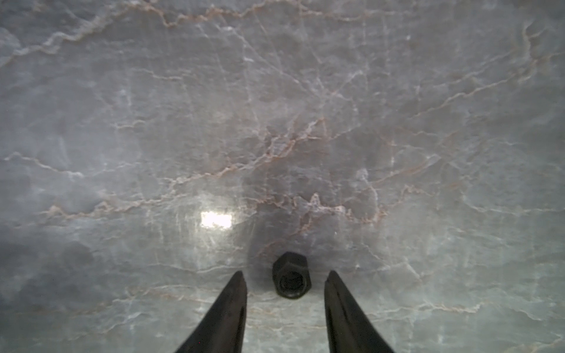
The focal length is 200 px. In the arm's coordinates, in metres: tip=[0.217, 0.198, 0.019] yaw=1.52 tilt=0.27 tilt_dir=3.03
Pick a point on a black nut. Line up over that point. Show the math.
Black nut: at (291, 276)
Where the gripper would land: (283, 285)
Offset right in the picture ≈ 0.004 m
Offset up in the picture ≈ 0.003 m
Picture right, in the arm's axes = (cos(yaw), sin(yaw)) = (cos(1.52), sin(1.52)) = (0.051, 0.999)
Picture up, in the arm's axes = (-sin(yaw), cos(yaw)) = (-0.999, 0.051)
Move = offset right * picture right + offset up * picture up = 0.004 * (0.051, 0.999) + 0.003 * (-0.999, 0.051) = (-0.003, 0.004) m
Goal = tip + move = (0.217, 0.198) + (-0.003, 0.004) = (0.214, 0.202) m
Distance to move = sqrt((-0.003)^2 + 0.004^2) = 0.005 m
Lined up already (within 0.02 m)? 0.005 < 0.02, so yes
